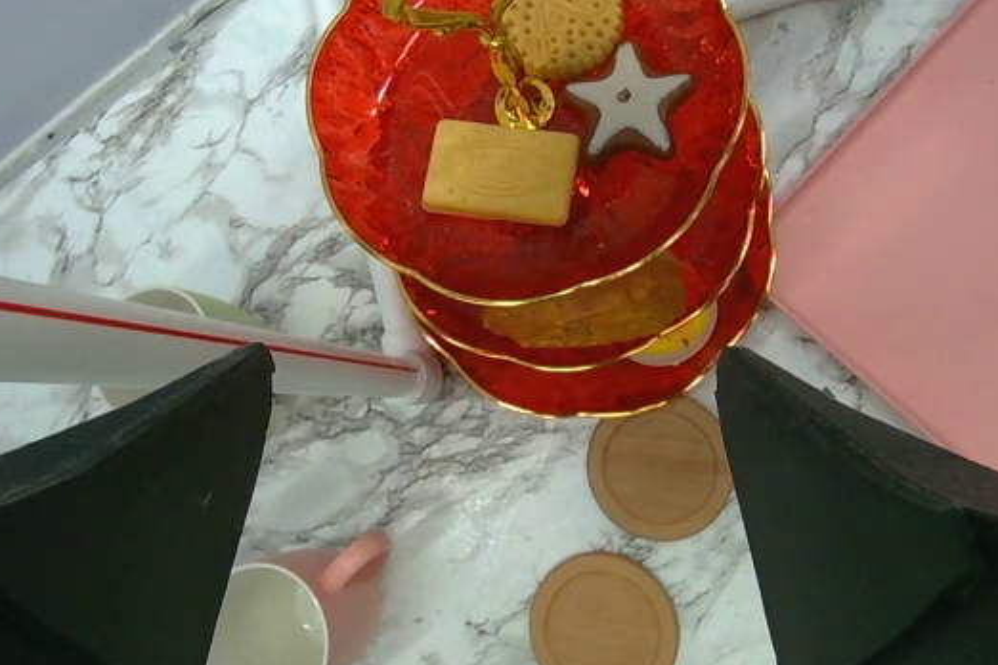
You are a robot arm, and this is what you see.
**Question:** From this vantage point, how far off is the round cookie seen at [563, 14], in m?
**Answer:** About 0.28 metres.

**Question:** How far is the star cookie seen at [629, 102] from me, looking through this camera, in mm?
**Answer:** About 273 millimetres.

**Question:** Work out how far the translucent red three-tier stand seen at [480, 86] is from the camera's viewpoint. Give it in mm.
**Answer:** About 294 millimetres.

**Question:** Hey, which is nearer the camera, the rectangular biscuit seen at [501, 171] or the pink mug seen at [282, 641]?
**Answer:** The rectangular biscuit.

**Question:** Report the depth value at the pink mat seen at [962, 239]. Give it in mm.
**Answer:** About 457 millimetres.

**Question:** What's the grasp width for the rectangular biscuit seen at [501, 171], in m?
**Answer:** About 0.03 metres.

